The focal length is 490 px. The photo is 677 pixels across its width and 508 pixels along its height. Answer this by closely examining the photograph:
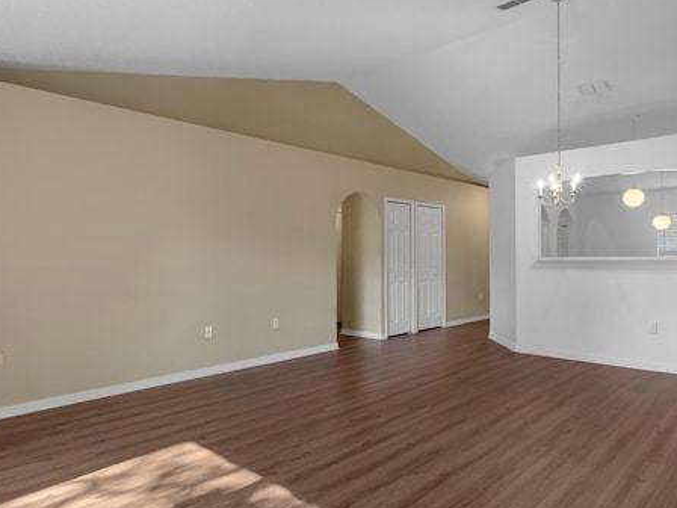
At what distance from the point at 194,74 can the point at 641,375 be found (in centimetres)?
536

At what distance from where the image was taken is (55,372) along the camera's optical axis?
4289mm

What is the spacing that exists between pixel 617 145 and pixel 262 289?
436 cm

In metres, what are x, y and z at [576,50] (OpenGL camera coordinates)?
(2.41, 2.06, -4.75)

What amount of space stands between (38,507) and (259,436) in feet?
4.23

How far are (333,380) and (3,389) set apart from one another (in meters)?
2.74

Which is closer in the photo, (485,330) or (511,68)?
(511,68)

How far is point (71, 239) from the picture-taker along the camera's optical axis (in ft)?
14.4

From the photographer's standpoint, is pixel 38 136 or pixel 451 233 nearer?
pixel 38 136

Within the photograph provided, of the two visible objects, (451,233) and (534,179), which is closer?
(534,179)

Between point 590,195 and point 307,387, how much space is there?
8.08m

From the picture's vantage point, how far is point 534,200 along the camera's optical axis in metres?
5.83

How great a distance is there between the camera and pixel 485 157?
7.53 m

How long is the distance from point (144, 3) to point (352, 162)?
160 inches

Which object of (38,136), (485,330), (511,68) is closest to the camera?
(38,136)

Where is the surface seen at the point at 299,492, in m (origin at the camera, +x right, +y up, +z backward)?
(-0.19, -1.24, -2.55)

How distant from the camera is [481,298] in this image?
9202 mm

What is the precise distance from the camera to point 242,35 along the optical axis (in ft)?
12.5

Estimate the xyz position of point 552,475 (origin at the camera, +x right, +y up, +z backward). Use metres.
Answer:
(1.20, -1.24, -2.62)

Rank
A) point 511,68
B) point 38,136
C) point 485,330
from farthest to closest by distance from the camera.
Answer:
point 485,330 → point 511,68 → point 38,136

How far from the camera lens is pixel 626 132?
5.95m

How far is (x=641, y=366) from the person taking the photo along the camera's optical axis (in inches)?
196

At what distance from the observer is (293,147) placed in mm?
6171
